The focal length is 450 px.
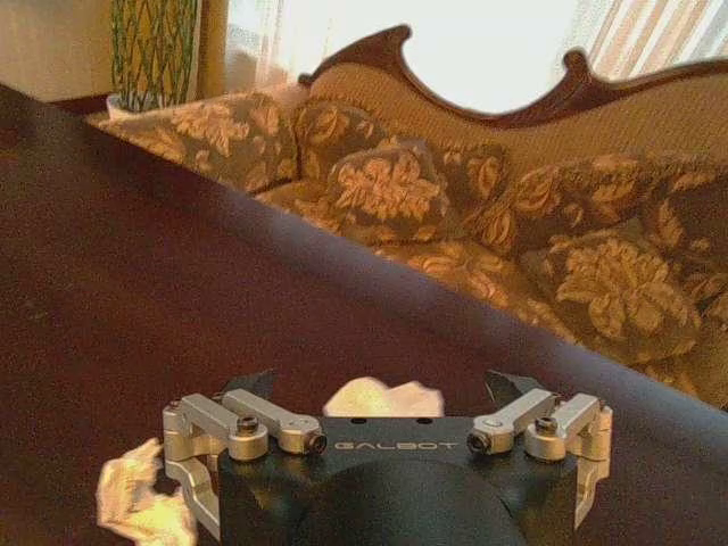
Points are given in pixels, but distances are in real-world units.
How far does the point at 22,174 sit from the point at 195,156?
71.9 cm

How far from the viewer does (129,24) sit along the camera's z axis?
162.4cm

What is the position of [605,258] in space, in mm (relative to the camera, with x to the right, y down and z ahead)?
(615, -42, 1105)

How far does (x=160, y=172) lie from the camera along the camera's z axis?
49.3cm

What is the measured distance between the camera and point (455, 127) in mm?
1437

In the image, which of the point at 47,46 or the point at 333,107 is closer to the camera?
the point at 333,107

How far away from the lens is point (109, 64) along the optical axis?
2375 mm

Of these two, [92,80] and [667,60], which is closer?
[667,60]

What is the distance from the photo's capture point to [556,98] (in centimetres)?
136.7

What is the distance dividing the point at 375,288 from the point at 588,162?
1075 mm

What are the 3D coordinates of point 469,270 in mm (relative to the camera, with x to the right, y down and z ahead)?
(289, -14, 1179)

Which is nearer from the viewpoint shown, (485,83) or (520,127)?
(520,127)

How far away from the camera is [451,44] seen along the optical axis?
6.303 ft

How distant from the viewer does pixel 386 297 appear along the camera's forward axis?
40.4 centimetres

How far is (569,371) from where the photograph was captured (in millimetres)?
377

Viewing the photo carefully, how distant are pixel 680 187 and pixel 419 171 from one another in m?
0.665

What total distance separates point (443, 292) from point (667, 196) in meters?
1.016

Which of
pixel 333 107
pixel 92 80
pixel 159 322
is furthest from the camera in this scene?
pixel 92 80

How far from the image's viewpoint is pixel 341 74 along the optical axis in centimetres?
153.0

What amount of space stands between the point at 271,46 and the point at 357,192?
4.819ft

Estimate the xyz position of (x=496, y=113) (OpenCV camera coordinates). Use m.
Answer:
(0.449, -0.535, 1.457)

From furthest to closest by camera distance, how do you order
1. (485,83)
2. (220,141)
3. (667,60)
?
(485,83) > (667,60) > (220,141)

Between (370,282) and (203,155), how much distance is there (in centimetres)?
88.1
